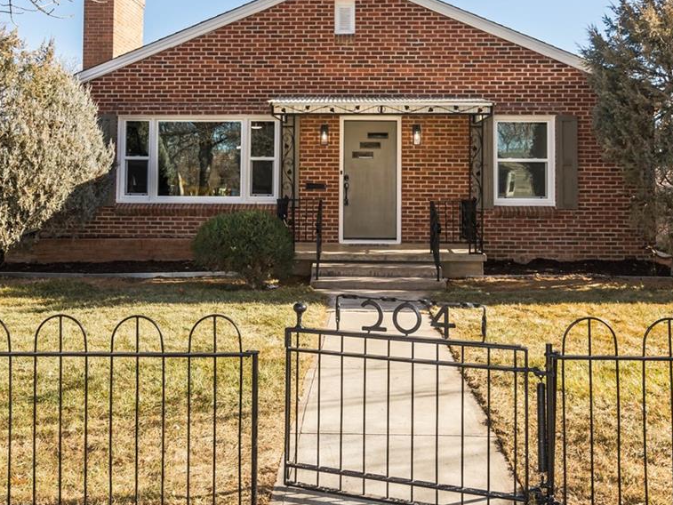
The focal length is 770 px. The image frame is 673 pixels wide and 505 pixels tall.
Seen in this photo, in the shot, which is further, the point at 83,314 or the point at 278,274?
the point at 278,274

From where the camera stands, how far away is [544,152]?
13799 mm

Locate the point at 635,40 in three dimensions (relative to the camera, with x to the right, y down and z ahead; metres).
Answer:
(4.43, -3.15, 11.19)

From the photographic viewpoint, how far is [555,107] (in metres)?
13.6

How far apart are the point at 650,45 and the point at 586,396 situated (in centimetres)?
690

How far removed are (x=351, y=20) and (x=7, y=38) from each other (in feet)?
19.6

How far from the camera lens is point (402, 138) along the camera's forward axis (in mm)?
13911

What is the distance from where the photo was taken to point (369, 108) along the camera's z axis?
1340 centimetres

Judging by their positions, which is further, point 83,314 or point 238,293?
point 238,293

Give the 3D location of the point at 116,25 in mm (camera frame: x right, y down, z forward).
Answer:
(-4355, -4523, 15301)

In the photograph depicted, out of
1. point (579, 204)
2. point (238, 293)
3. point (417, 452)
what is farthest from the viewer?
point (579, 204)

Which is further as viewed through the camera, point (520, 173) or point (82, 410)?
point (520, 173)

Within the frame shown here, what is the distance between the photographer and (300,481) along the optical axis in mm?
4494

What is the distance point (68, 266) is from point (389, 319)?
281 inches

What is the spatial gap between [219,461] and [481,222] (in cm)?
944

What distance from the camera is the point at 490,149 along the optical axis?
45.1ft

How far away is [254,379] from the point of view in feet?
12.8

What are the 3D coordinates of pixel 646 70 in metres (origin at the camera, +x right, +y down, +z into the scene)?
(4.56, -2.68, 11.09)

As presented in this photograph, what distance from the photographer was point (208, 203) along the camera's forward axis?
13999 mm

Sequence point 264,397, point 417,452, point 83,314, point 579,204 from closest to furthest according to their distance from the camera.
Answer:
point 417,452, point 264,397, point 83,314, point 579,204

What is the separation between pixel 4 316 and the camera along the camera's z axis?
888cm

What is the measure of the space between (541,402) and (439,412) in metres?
1.64

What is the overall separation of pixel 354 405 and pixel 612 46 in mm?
8189
